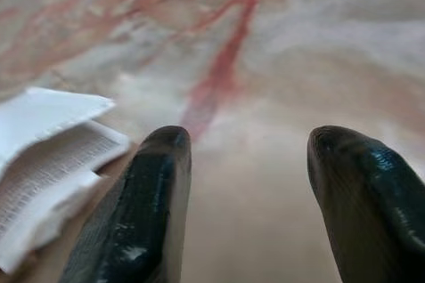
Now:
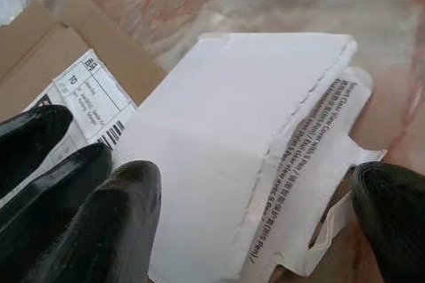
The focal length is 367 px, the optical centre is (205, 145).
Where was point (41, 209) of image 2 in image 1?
out of view
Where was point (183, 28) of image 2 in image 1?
[26, 82]
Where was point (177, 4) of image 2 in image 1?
[28, 61]
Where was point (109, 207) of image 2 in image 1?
on the gripper
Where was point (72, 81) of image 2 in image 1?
out of view
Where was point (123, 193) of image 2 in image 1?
on the gripper
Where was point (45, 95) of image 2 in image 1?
out of view
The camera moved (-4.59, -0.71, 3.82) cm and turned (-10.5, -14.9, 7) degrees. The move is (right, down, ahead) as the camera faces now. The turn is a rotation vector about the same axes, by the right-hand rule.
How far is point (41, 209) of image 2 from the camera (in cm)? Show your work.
Match in image 1: out of view, so can't triangulate
Depth ≈ 13.8 cm
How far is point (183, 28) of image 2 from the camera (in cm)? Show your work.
Match in image 1: (26, 82)
Lens distortion: small
Without the rotation = (26, 82) rotated by (10.5, 14.9, -7) degrees = (118, 35)
Disparity in x = 118 − 183 = -65 px
Pixels from centre = 118 − 205 = -87 px
Depth = (focal length × move right − pixels from centre × move ahead) ÷ disparity = (367 × (-4.59) − (-87) × 3.82) ÷ (-65) = (-1684.53 − (-332.34)) ÷ (-65) = -1352.19 ÷ (-65) = 20.8 cm
